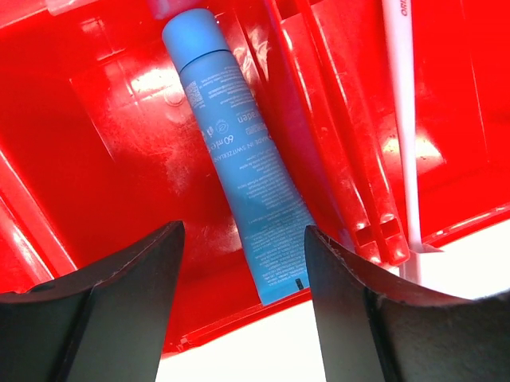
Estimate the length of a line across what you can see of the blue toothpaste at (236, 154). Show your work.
Actual size ≈ 3.2 cm
Opposite edges: (213, 163), (272, 141)
Apparent size = √((272 − 213)² + (163 − 141)²) = 63 px
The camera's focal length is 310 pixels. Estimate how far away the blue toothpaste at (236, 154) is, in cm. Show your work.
Depth = focal length × actual size / apparent size = 310 × 3.2 / 63 = 15.7 cm
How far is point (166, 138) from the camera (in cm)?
18.1
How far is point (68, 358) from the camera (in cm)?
6.4
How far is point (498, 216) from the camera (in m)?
0.182
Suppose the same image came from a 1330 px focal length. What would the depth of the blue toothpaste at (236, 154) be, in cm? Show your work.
Depth = focal length × actual size / apparent size = 1330 × 3.2 / 63 = 67.6 cm
